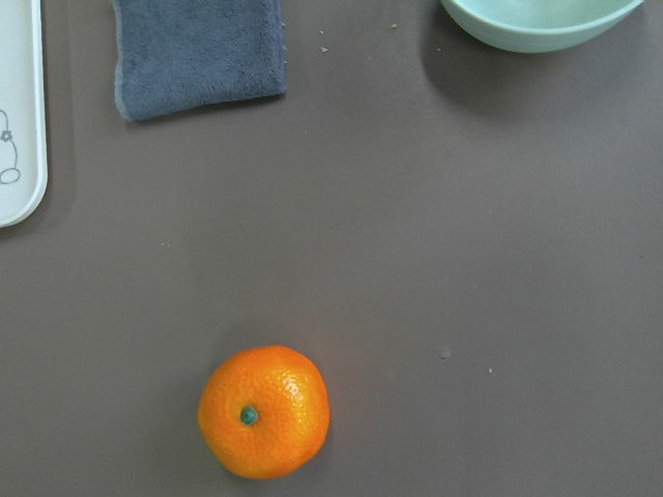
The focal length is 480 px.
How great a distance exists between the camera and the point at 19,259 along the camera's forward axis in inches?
14.08

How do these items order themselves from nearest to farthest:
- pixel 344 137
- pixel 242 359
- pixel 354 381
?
pixel 242 359 < pixel 354 381 < pixel 344 137

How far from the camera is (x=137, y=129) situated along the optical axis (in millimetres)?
354

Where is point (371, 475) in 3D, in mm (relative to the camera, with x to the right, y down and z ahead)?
(24, 139, 289)

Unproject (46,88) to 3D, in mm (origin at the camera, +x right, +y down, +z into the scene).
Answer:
(-225, -125, 376)

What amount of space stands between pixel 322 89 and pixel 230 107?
68 millimetres

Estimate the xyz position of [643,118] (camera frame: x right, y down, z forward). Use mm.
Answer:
(189, -78, 288)

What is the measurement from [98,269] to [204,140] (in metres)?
0.120

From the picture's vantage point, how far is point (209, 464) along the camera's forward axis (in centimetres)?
30.8

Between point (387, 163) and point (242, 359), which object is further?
point (387, 163)

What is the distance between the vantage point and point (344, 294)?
30.8cm

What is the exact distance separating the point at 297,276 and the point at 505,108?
172 mm

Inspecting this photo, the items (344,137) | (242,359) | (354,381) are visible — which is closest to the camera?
(242,359)

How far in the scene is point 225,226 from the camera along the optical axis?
0.330m

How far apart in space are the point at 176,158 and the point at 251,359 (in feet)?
0.532

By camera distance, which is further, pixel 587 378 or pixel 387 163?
pixel 387 163

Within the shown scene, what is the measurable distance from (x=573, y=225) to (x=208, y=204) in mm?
237

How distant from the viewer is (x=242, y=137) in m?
0.337

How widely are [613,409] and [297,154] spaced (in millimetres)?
247

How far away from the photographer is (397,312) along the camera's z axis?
299 mm

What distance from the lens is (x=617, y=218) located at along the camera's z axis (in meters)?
0.283

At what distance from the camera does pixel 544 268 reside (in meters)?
0.287
